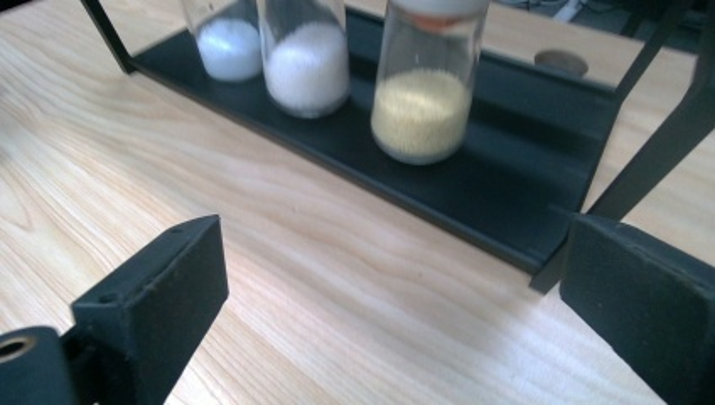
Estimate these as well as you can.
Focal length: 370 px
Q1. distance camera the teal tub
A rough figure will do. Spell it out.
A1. can't see any teal tub

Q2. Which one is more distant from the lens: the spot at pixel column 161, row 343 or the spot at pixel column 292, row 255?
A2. the spot at pixel column 292, row 255

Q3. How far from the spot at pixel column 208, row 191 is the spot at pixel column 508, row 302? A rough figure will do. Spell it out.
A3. twenty centimetres

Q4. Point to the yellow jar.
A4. column 422, row 108

